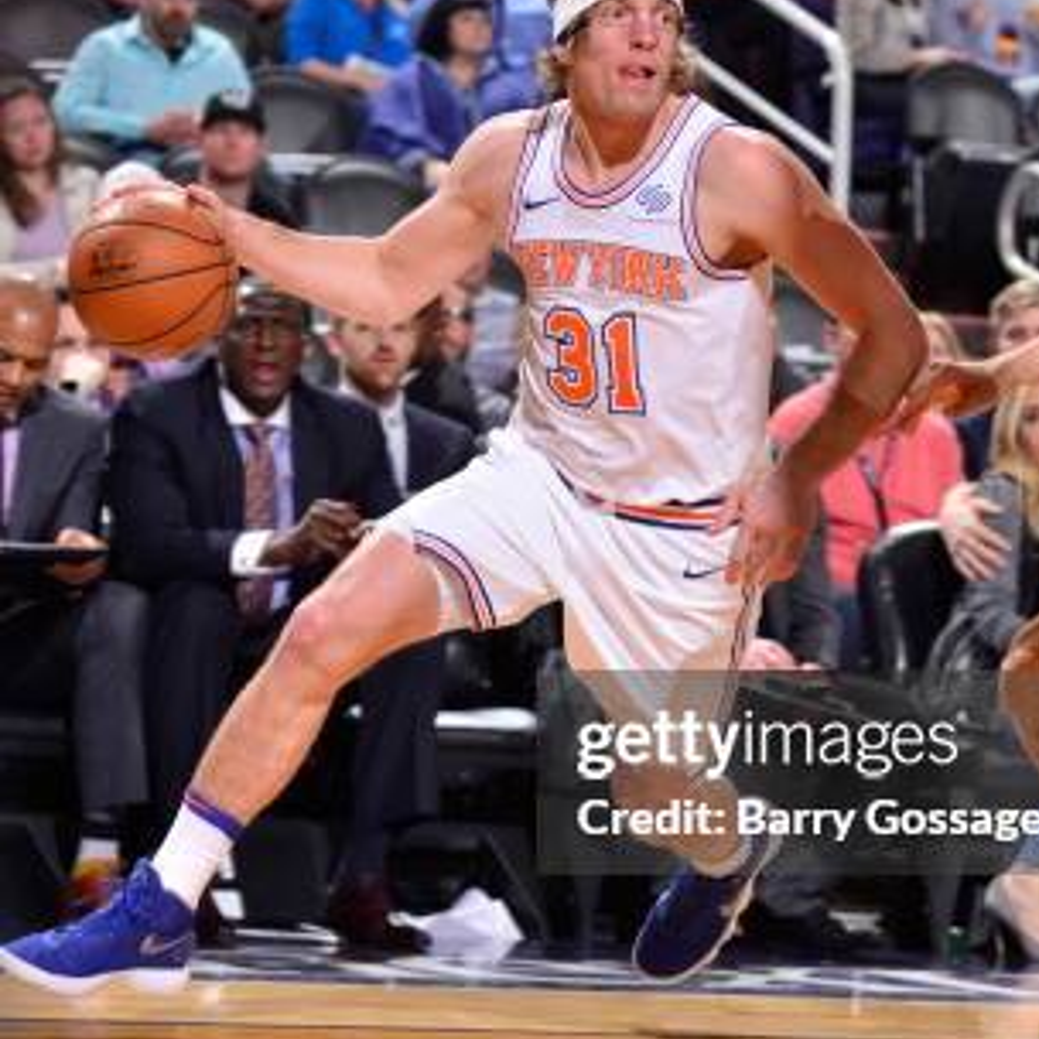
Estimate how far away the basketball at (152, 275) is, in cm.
591.0
